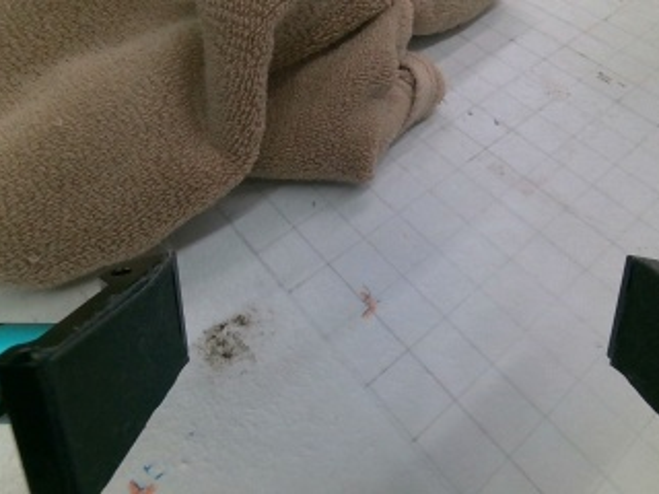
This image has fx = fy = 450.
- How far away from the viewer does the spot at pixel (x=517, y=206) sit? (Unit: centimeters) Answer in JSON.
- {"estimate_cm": 19.5}
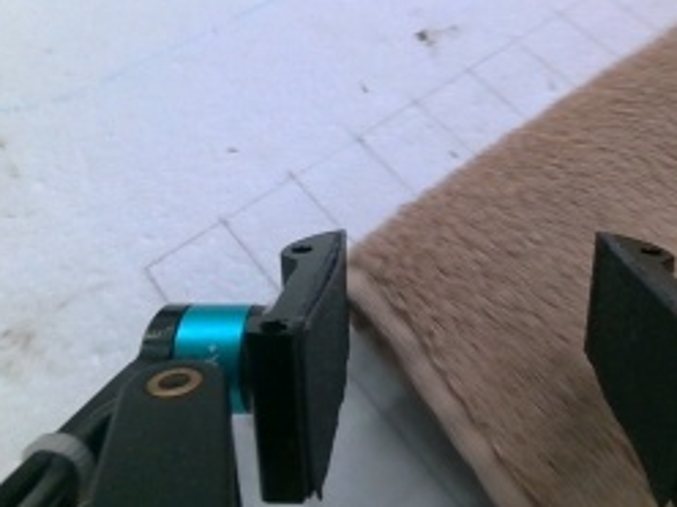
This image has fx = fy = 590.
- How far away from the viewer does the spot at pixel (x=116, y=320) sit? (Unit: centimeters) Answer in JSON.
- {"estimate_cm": 12.8}
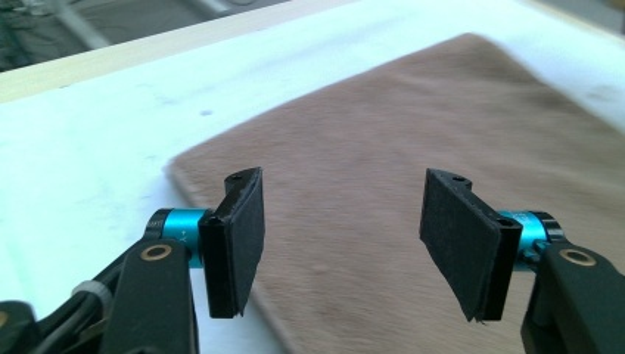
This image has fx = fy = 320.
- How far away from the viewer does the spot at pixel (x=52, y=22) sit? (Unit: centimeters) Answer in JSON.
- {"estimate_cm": 139.5}
